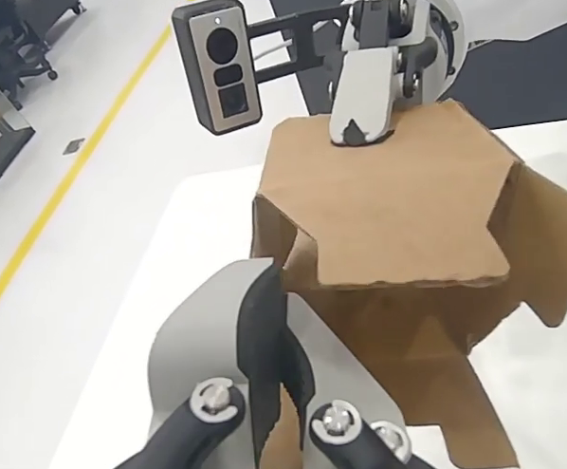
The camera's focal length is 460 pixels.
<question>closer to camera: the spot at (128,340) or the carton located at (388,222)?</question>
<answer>The carton located at (388,222) is closest.</answer>
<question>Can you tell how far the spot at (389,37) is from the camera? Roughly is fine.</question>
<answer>It's 20 centimeters away.</answer>
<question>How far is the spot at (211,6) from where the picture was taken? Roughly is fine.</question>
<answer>It's roughly 26 centimeters from the lens.</answer>
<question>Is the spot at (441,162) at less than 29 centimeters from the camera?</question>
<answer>Yes</answer>
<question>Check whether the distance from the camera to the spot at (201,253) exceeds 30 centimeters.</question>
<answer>Yes</answer>
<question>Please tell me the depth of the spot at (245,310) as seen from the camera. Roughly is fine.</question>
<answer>The depth is 10 centimeters.</answer>
